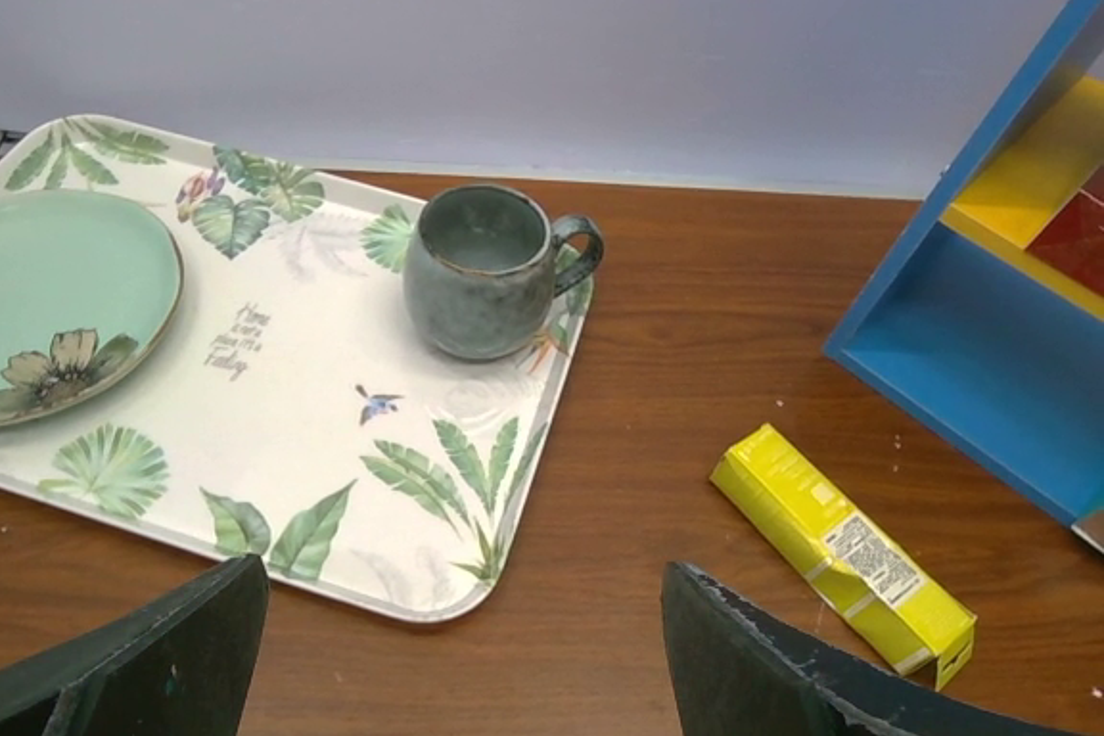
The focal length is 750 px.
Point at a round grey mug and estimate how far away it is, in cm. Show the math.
Position in the image: (483, 276)
Edges: (463, 357), (526, 196)
Apparent span = sqrt((526 - 463)^2 + (357 - 196)^2) = 173 px
Physical span: about 10.7 cm
Depth = focal length * physical span / apparent span = 750 * 10.7 / 173 = 46.4 cm
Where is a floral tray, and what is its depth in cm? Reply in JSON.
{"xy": [292, 430], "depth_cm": 46.2}
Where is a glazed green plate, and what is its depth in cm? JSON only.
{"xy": [20, 305], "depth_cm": 48.3}
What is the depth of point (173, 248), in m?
0.498
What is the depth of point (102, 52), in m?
0.554
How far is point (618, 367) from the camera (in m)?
0.517
